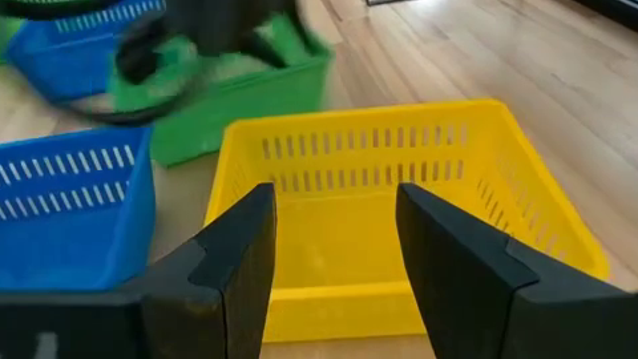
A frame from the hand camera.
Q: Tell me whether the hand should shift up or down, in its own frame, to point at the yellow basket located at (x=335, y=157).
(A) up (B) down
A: (B)
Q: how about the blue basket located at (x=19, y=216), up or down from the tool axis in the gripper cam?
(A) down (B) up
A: (A)
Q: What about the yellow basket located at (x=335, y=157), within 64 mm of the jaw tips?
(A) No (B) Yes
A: (A)
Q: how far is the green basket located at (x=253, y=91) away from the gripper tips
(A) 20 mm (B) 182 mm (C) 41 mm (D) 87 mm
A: (B)
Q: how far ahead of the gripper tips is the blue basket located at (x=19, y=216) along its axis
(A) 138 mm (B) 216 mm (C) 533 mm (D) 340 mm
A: (A)
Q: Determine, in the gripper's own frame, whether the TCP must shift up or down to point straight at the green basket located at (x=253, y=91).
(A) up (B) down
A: (B)
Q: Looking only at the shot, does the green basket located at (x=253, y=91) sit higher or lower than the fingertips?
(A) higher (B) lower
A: (A)
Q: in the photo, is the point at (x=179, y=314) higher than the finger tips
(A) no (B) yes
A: (A)
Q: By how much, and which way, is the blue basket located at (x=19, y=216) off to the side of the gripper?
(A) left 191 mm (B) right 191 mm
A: (A)
